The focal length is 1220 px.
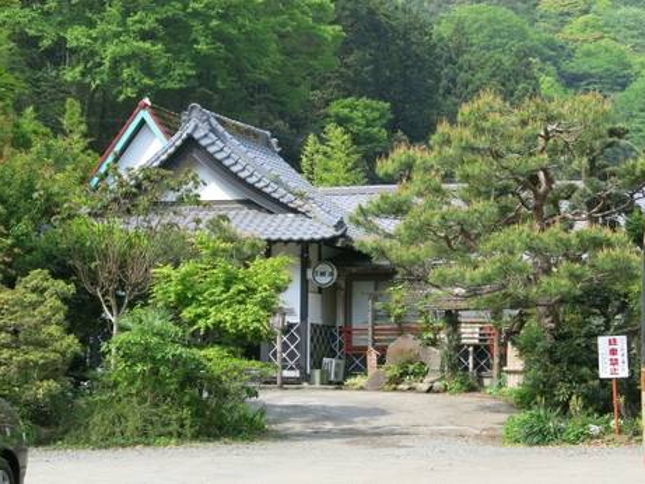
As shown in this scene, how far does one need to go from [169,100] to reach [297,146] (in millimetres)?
5866

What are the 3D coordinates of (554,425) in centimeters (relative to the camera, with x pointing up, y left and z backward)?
(-248, -313, -1659)

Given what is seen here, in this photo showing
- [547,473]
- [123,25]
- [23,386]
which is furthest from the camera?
[123,25]

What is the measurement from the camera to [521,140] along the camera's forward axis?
18020 millimetres

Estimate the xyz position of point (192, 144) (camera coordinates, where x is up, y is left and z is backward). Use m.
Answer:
(2.18, 2.92, -27.18)

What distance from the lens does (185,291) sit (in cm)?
1737

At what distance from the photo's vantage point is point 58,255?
60.6 feet

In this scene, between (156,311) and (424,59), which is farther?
(424,59)

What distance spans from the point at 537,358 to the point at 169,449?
5.58 m

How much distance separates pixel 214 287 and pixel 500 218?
459 centimetres

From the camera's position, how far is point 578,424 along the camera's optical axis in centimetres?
1666

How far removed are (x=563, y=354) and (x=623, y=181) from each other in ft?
9.38

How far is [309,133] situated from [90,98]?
28.8 ft

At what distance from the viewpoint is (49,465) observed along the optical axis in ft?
47.1

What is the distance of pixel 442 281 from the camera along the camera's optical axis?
1750 cm

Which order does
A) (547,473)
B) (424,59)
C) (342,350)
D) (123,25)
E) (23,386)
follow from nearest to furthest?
(547,473) → (23,386) → (342,350) → (123,25) → (424,59)

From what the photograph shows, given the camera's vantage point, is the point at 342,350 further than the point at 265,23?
No

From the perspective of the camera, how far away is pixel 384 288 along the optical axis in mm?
28567

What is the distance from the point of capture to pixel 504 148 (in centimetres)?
1817

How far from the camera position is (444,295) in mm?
18716

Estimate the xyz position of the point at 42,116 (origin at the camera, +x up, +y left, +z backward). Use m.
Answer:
(4.37, 9.76, -42.05)

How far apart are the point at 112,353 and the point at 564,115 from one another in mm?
7458

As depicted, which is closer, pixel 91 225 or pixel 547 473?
pixel 547 473
